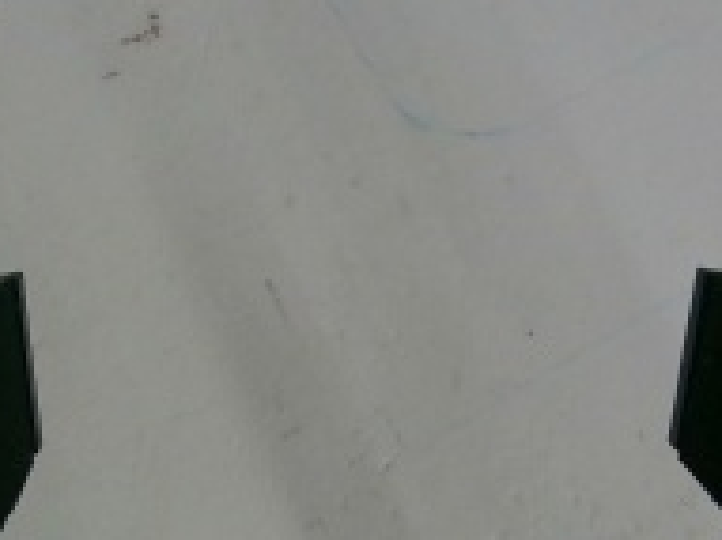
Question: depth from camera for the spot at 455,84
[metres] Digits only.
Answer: 0.275

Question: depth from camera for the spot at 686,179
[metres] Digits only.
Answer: 0.281

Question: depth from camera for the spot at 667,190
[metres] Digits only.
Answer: 0.279

